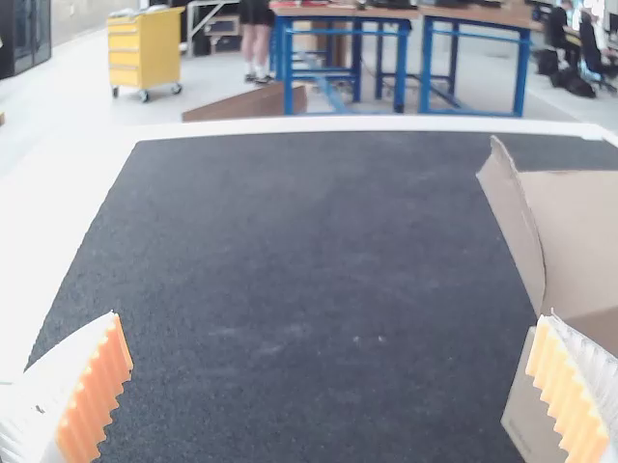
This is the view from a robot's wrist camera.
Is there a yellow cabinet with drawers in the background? Yes, there is.
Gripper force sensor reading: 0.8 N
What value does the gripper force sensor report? 0.8 N
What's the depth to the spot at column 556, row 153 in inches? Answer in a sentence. The camera sees the spot at column 556, row 153 at a depth of 36.5 inches.
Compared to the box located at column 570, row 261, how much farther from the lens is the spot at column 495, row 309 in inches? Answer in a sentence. Behind the box located at column 570, row 261, at a greater camera distance, sits the spot at column 495, row 309, by 6.0 inches.
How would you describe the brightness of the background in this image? Very bright and somewhat washed out
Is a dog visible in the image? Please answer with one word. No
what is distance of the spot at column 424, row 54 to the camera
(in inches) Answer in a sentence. Looking through the camera, the spot at column 424, row 54 is about 118.0 inches away.
